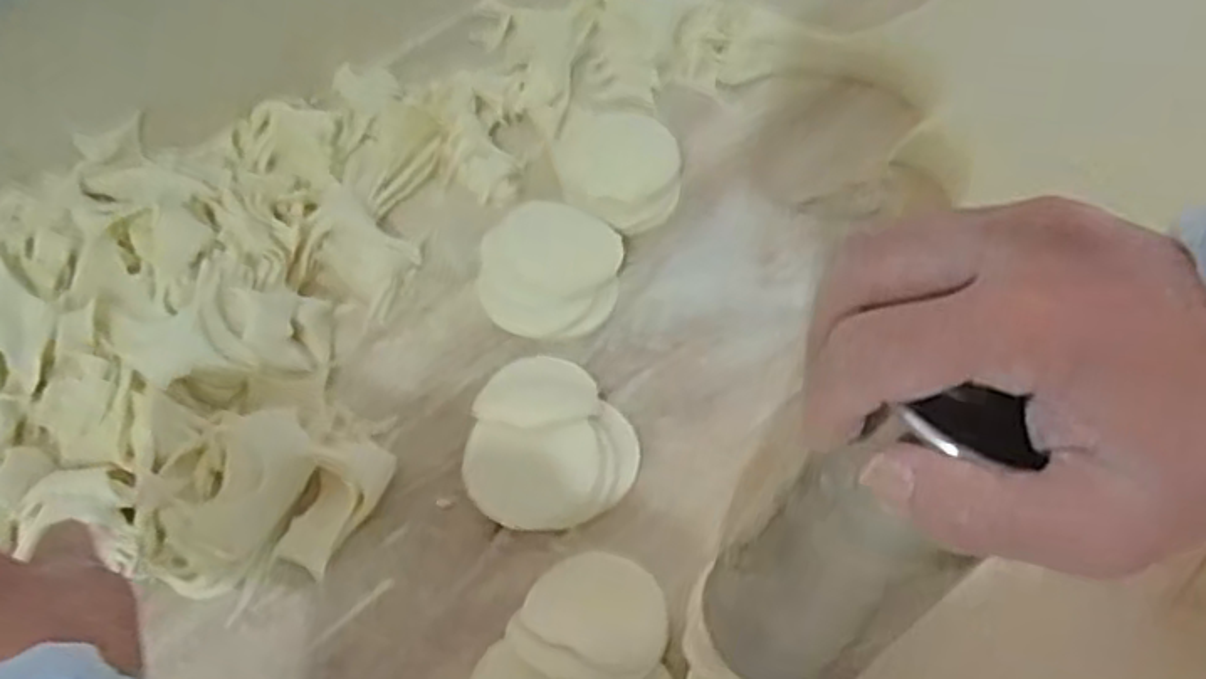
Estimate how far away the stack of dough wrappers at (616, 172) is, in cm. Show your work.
Edges: (553, 165), (681, 165)
Physical size: about 6.7 cm
Apparent size = 681 - 553 = 128 px
Focal length: about 1010 px
Depth = focal length * physical size / apparent size = 1010 * 6.7 / 128 = 52.9 cm
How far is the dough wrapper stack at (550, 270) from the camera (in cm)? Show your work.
Edges: (480, 262), (623, 262)
Physical size: about 7.1 cm
Apparent size = 623 - 480 = 143 px
Depth = focal length * physical size / apparent size = 1010 * 7.1 / 143 = 50.1 cm
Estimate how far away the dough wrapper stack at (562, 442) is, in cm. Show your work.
Edges: (463, 454), (641, 455)
Physical size: about 7.8 cm
Apparent size = sqrt((641 - 463)^2 + (455 - 454)^2) = 178 px
Depth = focal length * physical size / apparent size = 1010 * 7.8 / 178 = 44.3 cm
